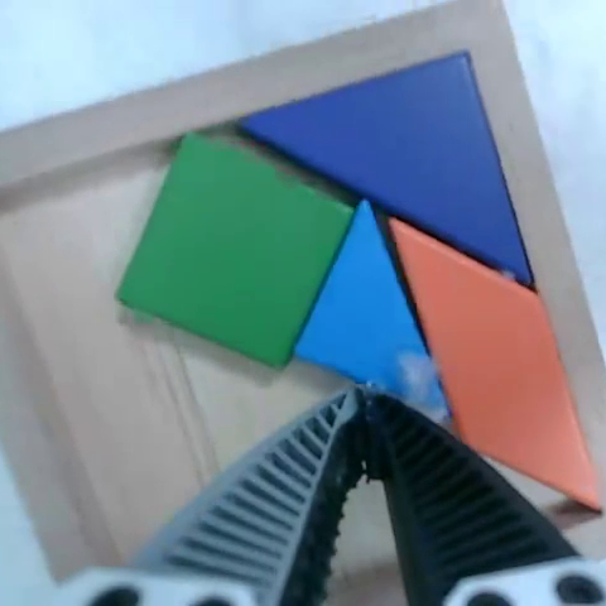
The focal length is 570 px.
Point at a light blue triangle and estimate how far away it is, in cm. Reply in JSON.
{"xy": [366, 314], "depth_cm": 10.9}
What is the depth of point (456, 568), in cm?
8.2
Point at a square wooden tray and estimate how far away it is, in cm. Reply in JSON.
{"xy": [551, 253], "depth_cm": 11.0}
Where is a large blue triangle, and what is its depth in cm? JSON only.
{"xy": [409, 153], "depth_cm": 10.5}
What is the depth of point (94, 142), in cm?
10.4
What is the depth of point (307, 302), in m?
0.109
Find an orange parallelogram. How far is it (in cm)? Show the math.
Position in the image: (499, 366)
Edges: (442, 381), (556, 343)
Span in the image = √((556 − 442)² + (381 − 343)²) = 120 px
Actual span ≈ 2.3 cm
Depth = focal length × actual span ÷ span in the image = 570 × 2.3 ÷ 120 = 10.9 cm
